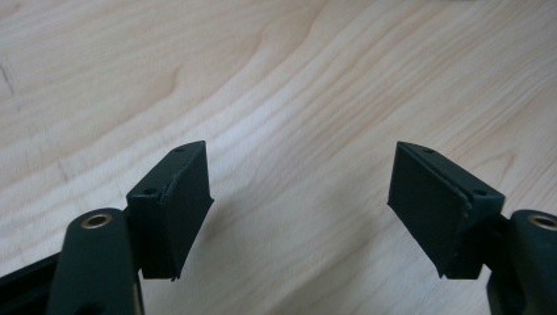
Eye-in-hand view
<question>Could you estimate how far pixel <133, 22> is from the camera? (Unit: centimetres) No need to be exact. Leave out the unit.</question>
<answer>17</answer>
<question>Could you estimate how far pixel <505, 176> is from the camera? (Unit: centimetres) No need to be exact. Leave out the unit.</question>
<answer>13</answer>
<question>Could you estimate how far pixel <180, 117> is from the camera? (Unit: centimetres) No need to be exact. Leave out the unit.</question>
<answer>14</answer>
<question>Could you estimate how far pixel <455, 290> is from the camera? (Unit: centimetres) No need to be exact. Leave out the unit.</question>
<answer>11</answer>
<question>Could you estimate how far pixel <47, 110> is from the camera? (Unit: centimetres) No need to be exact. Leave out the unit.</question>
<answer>14</answer>
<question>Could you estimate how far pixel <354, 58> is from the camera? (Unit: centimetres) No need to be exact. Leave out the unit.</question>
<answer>17</answer>
